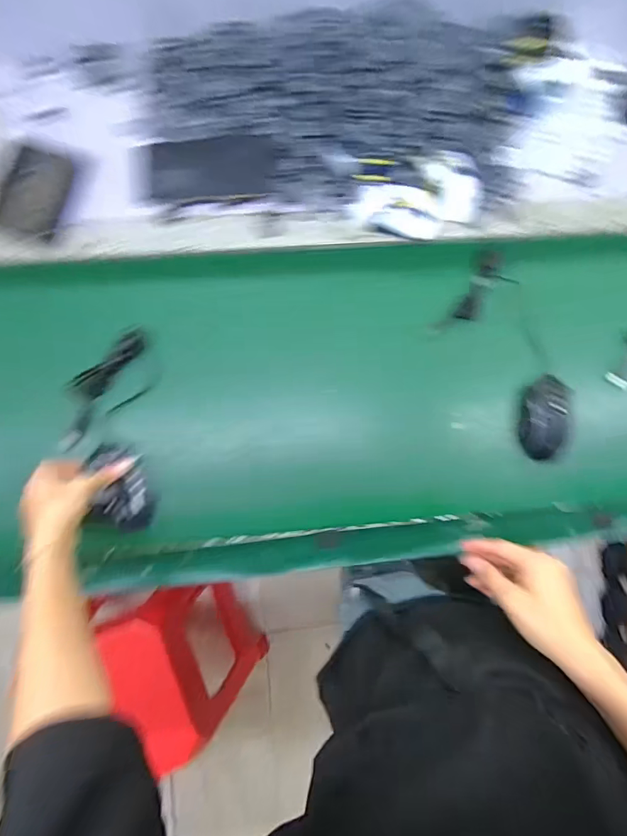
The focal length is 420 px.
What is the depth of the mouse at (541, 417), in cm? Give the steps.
Opposite edges: (547, 373), (542, 462)
True size ≈ 12.4 cm
Apparent size = √((547 - 542)² + (462 - 373)²) = 89 px
Depth = focal length × true size / apparent size = 420 × 12.4 / 89 = 58.5 cm
